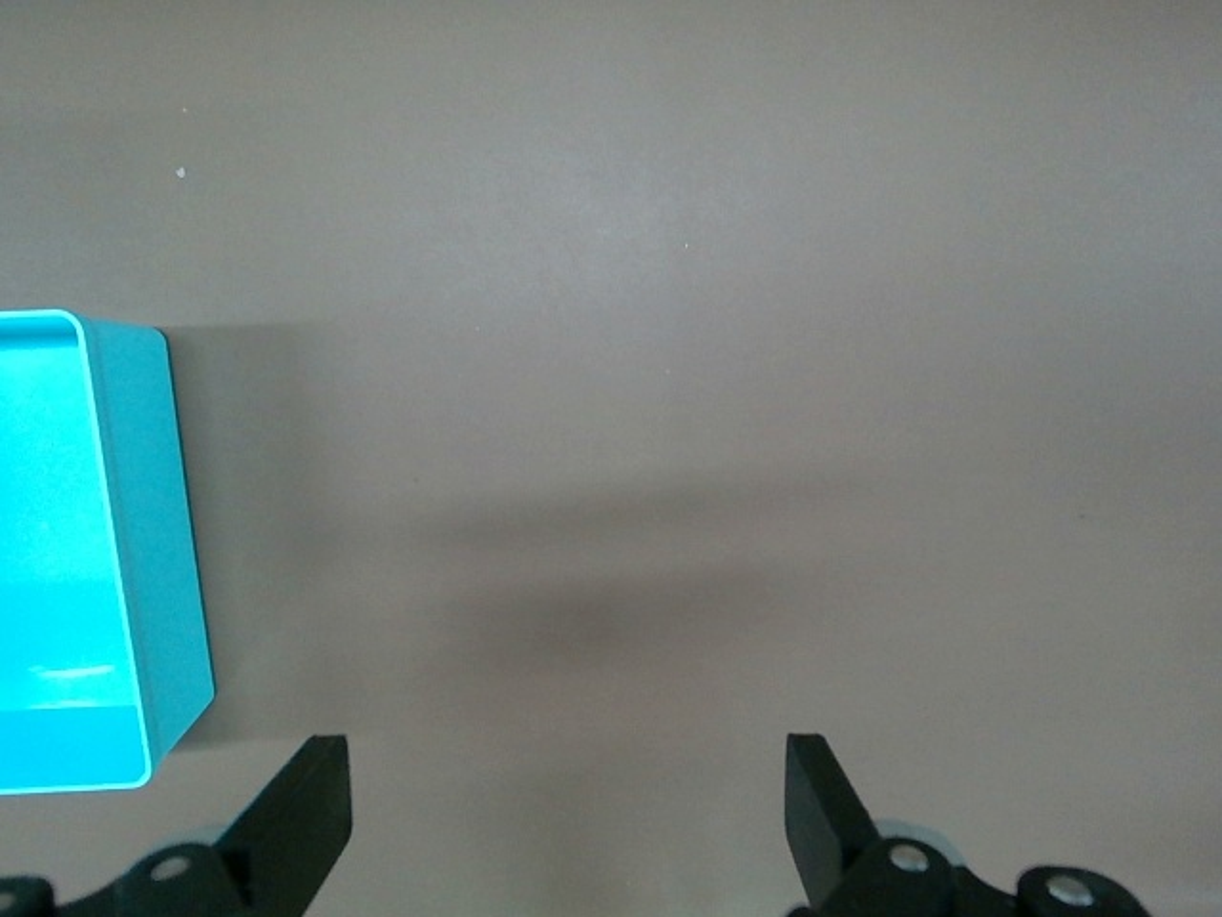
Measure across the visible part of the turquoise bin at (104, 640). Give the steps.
Real size ≈ 31.2 cm
Opposite edges: (106, 321), (106, 788)
Apparent size = 788 − 321 = 467 px
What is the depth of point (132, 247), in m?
0.537
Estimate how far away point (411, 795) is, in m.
0.613
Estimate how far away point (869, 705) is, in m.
0.603
